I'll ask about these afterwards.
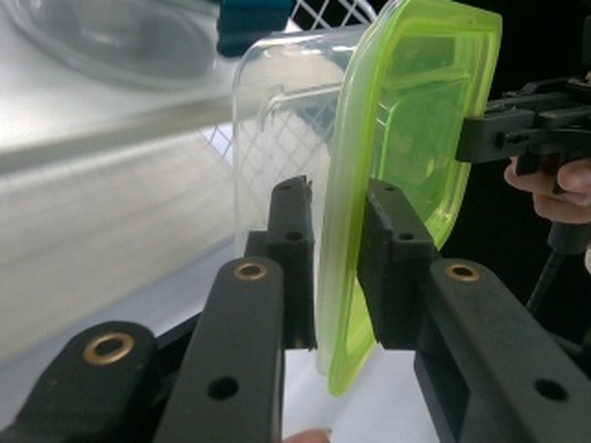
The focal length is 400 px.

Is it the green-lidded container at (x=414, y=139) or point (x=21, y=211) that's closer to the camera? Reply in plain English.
Should be the green-lidded container at (x=414, y=139).
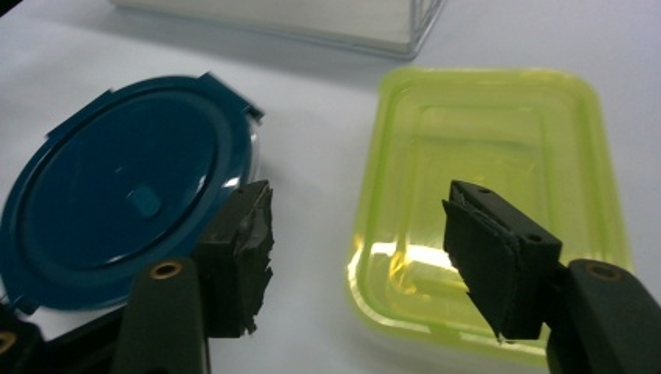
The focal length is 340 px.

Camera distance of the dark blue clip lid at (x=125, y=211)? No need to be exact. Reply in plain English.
Somewhere near 18 cm.
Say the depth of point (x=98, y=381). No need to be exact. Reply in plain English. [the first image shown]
6 cm or so.
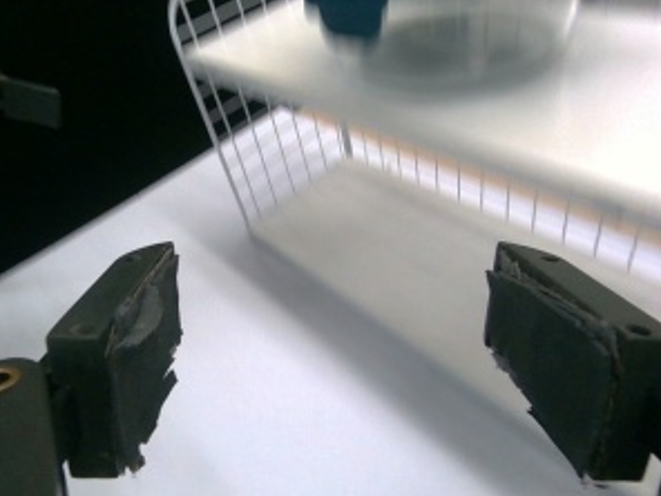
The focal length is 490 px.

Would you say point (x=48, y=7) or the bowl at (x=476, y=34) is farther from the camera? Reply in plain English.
That would be point (x=48, y=7).
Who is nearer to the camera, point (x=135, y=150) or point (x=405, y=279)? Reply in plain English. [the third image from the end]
Point (x=405, y=279).
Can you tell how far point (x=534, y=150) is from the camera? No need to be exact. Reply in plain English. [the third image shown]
Its depth is about 21 cm.
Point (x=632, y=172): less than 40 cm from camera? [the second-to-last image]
yes
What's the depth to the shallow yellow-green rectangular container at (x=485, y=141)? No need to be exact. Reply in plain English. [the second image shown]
The shallow yellow-green rectangular container at (x=485, y=141) sits about 23 cm away.
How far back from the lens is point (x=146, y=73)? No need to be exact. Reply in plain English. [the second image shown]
Close to 35 cm.
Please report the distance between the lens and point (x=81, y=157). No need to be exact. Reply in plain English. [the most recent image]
Approximately 110 cm.
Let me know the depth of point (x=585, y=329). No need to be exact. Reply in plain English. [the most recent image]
Estimated at 8 cm.
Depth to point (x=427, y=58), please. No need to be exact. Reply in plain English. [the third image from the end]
The camera is 17 cm from point (x=427, y=58).
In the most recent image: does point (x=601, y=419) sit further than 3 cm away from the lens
yes
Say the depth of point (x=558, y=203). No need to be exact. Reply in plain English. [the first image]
It's about 25 cm away.
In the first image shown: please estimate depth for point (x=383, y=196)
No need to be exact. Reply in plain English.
Point (x=383, y=196) sits about 10 cm away.
